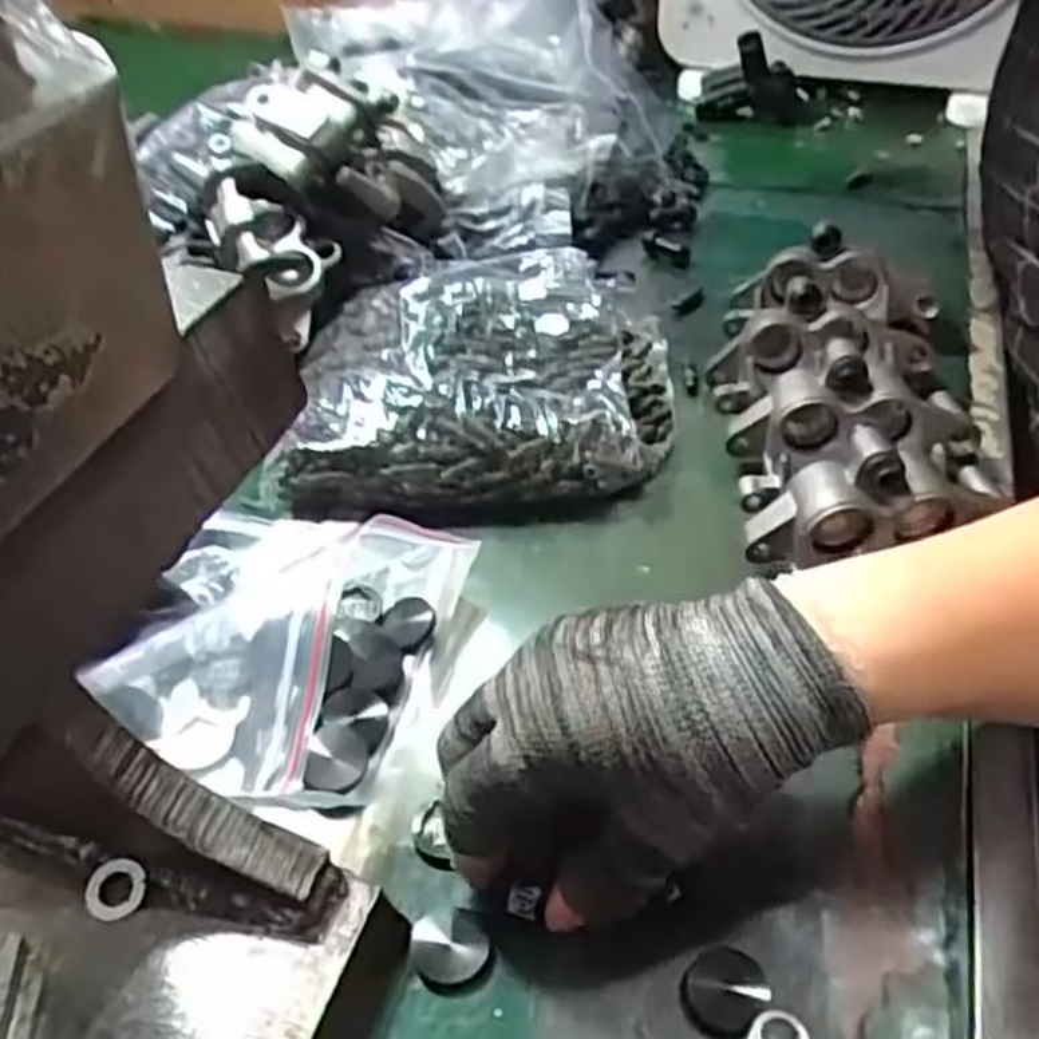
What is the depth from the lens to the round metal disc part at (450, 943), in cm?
30.8
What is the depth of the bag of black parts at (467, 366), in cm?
50.0
